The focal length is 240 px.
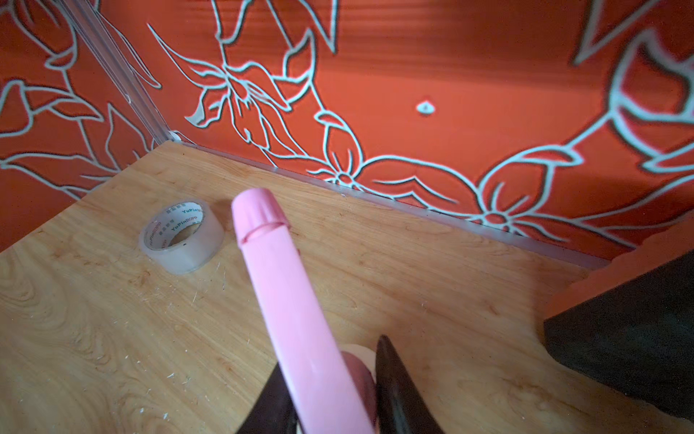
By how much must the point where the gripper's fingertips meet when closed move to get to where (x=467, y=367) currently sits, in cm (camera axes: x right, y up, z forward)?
(12.1, -8.7, 13.5)

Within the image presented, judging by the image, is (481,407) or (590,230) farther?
(590,230)

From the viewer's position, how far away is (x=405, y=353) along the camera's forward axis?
0.243 m

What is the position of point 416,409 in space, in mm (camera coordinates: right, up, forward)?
(20, -48, 63)

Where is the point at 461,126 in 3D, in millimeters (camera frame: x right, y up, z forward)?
(141, 92, 279)

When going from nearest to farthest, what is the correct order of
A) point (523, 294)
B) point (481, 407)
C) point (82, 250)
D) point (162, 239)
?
point (481, 407) → point (523, 294) → point (162, 239) → point (82, 250)

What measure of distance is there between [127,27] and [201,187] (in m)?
0.296

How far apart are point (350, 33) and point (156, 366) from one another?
402 millimetres

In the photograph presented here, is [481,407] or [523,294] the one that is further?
[523,294]

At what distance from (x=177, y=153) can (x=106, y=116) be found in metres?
0.157

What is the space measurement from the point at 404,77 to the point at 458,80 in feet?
0.186

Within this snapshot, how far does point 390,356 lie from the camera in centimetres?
8.2

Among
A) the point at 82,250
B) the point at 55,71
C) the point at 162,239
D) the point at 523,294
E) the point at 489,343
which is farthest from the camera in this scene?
the point at 55,71

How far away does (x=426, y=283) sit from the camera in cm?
28.7

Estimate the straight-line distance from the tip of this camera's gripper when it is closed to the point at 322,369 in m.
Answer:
0.042

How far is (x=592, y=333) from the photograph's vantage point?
0.170 meters

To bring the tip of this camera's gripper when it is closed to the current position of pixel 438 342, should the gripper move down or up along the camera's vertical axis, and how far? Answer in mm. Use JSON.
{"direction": "down", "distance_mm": 73}

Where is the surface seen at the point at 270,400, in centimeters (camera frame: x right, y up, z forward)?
(-1.8, -4.8, 6.5)

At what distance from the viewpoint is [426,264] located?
303 mm

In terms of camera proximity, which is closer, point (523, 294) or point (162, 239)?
point (523, 294)

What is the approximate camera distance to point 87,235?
1.341 feet

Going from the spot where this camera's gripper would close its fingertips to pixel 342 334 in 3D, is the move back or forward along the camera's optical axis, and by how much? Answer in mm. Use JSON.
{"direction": "forward", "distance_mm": 167}

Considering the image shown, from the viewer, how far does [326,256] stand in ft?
1.073

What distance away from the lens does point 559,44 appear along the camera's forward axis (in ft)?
0.661

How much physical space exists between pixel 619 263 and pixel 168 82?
678 mm

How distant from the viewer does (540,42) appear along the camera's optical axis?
8.12 inches

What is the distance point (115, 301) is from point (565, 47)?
554mm
